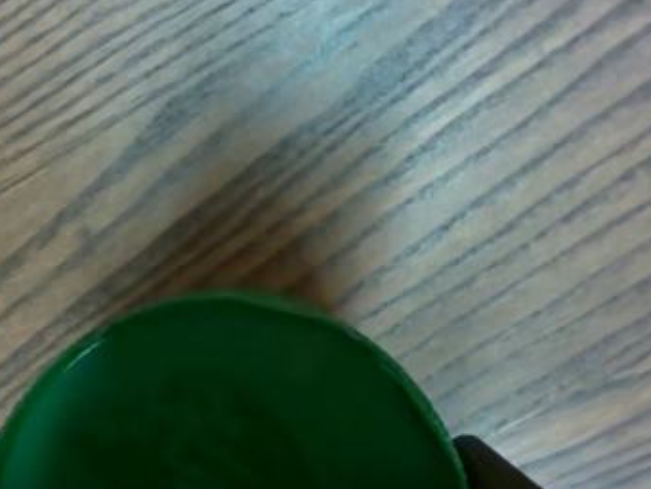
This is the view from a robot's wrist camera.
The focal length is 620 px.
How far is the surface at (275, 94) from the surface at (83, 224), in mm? 60
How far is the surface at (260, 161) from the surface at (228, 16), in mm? 37
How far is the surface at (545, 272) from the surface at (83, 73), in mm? 128
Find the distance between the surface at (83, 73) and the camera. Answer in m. 0.150
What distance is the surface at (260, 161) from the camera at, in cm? 15.7
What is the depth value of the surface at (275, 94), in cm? 15.5
